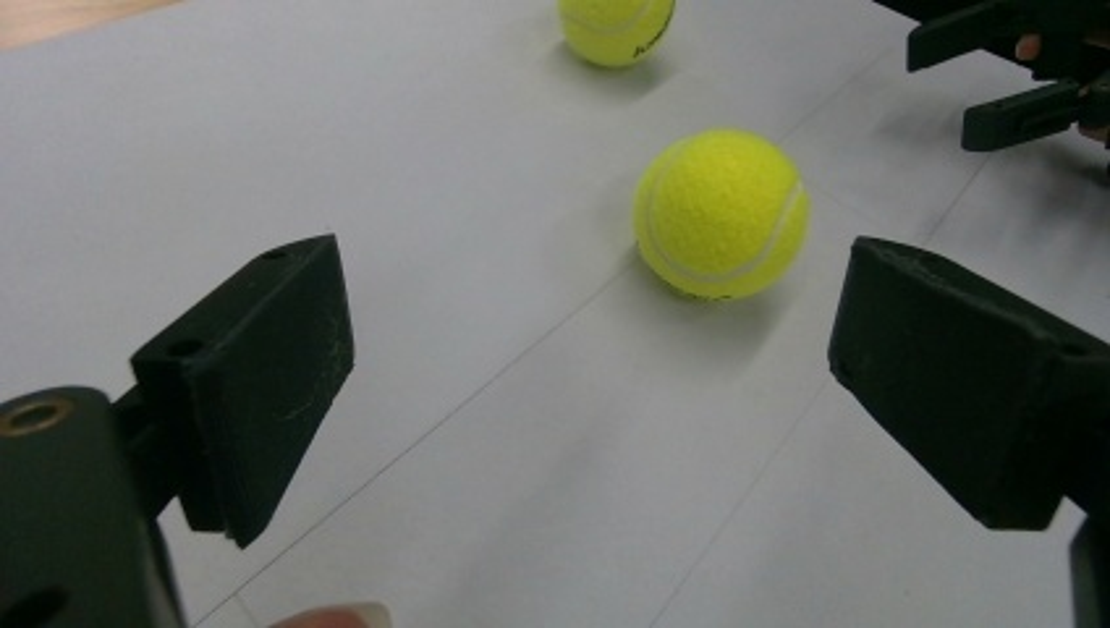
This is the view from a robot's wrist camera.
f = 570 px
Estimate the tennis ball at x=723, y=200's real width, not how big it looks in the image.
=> About 6.2 centimetres across.
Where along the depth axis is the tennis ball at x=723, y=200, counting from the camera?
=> 19.5 centimetres from the camera.
